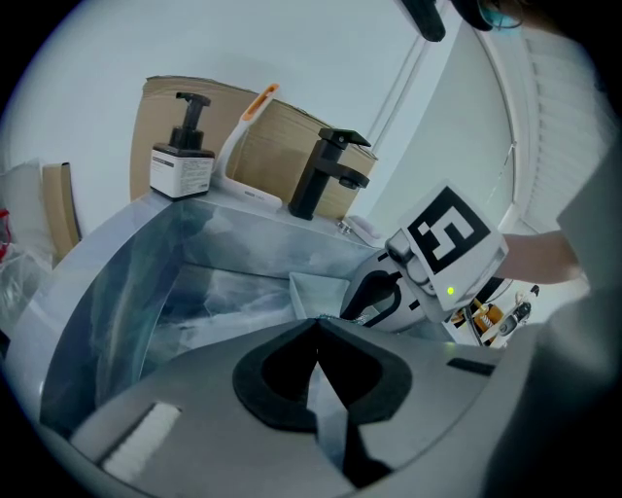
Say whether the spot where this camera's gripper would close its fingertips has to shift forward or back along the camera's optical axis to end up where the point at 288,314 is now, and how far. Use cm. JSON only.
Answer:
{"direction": "forward", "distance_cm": 13.6}

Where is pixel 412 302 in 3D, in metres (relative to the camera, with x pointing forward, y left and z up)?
(0.125, -0.100, -0.056)

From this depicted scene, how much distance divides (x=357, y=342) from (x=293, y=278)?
24.8cm

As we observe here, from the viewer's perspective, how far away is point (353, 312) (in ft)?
0.610

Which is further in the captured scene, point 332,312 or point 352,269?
point 352,269

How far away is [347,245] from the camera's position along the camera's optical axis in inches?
12.09

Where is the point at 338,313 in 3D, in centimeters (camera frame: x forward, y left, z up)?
(28.8, -5.4, -13.8)

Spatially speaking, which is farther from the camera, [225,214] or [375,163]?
[375,163]

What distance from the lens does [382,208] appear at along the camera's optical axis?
45.4 cm

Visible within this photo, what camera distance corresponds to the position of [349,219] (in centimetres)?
39.3

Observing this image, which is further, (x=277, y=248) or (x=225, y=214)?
(x=277, y=248)

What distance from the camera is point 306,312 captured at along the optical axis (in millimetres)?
262

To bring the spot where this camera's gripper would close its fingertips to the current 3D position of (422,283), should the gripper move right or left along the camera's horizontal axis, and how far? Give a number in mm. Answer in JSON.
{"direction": "right", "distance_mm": 92}

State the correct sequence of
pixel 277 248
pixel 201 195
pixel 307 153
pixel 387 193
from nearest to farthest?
pixel 201 195
pixel 277 248
pixel 307 153
pixel 387 193

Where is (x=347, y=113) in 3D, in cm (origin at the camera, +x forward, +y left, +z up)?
(28.8, -8.7, 33.8)

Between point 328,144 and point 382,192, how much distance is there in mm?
285

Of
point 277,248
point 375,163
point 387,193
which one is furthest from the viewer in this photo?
point 387,193

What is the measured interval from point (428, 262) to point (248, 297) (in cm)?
26.1

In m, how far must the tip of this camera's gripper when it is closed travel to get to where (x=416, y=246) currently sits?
0.097

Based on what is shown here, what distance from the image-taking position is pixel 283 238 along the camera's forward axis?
0.840 feet

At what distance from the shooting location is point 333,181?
352 mm

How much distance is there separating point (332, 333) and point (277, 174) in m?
0.334

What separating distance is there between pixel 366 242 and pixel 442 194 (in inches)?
10.10

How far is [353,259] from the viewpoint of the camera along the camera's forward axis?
336mm

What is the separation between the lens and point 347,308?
0.184 m

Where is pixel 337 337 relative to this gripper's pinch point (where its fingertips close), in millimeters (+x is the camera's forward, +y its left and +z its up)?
(-33, -6, 1)

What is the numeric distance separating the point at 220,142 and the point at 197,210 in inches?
7.00
